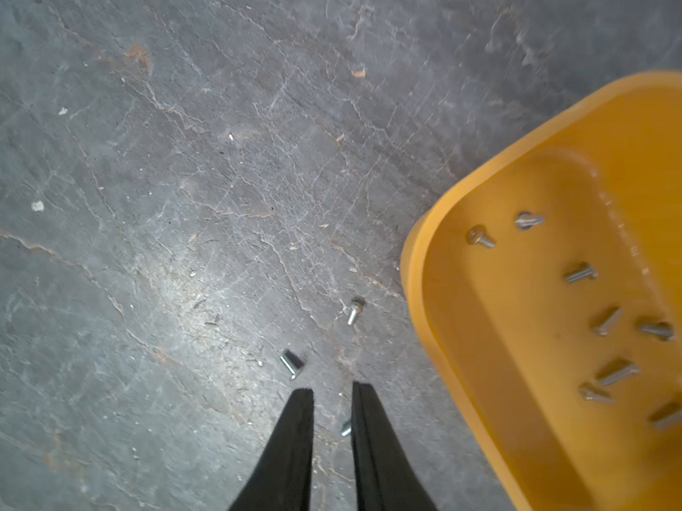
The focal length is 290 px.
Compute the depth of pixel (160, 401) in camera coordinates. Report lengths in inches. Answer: ~7.5 in
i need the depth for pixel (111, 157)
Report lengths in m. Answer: ~0.178 m
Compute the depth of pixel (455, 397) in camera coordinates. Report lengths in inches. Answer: ~5.5 in
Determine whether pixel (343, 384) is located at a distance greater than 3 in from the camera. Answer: Yes
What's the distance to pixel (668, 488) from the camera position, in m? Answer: ~0.194 m
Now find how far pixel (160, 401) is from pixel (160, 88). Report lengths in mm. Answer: ~191 mm
